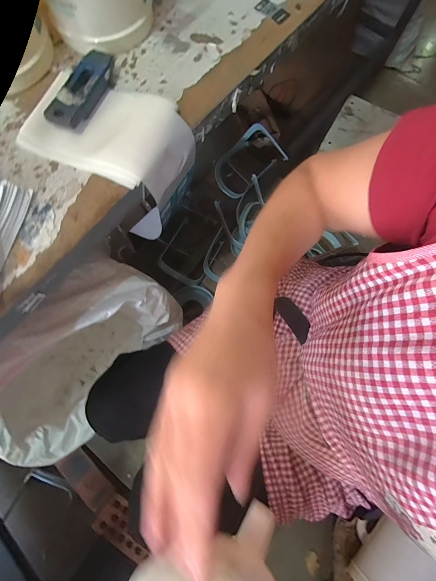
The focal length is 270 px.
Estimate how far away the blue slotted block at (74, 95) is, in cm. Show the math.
Edges: (111, 55), (57, 126)
Actual size ≈ 12.6 cm
Size in pixels = √((111 − 57)² + (126 − 55)²) = 89 px
Distance = focal length × actual size / size in pixels = 270 × 12.6 / 89 = 38.2 cm
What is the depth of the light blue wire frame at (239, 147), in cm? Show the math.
Edges: (217, 185), (275, 139)
Actual size ≈ 26.5 cm
Size in pixels = √((275 − 217)² + (185 − 139)²) = 74 px
Distance = focal length × actual size / size in pixels = 270 × 26.5 / 74 = 96.7 cm
